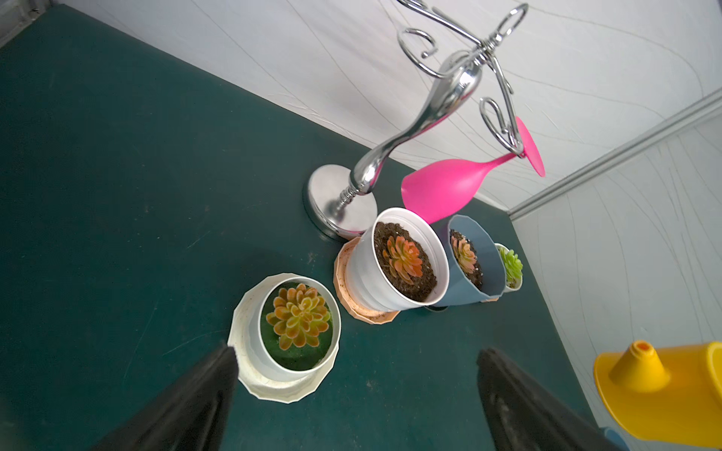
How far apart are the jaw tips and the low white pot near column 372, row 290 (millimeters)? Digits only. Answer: 230
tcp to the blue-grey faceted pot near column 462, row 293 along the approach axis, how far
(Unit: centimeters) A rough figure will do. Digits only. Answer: 23
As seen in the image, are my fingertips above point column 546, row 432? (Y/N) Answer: Y
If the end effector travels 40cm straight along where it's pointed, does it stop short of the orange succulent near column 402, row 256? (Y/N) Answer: N
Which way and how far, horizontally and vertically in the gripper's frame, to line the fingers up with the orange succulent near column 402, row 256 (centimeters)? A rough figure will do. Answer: right 6 and down 11
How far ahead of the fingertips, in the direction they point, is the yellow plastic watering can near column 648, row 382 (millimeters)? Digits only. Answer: 113
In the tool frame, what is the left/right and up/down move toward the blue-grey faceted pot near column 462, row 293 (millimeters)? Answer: right 160 and down 183
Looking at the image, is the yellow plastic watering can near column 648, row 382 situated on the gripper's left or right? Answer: right
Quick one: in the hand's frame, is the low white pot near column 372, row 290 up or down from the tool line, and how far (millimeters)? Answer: down 134
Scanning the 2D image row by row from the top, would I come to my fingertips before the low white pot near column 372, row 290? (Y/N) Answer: N
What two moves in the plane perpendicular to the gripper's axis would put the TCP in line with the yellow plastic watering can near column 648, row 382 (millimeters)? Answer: right 328 and down 197
